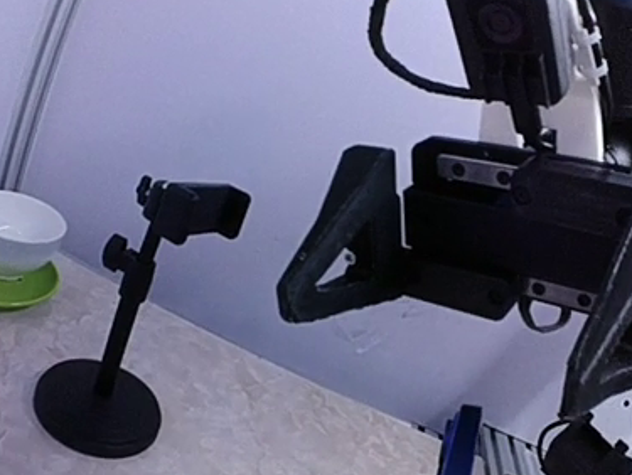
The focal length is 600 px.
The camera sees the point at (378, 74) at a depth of 66.9 centimeters.
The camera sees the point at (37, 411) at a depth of 43.2 centimeters.
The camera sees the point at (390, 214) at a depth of 23.0 centimeters.
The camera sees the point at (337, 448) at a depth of 57.6 centimeters.
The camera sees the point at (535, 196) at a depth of 20.1 centimeters.
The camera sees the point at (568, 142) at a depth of 21.3 centimeters.
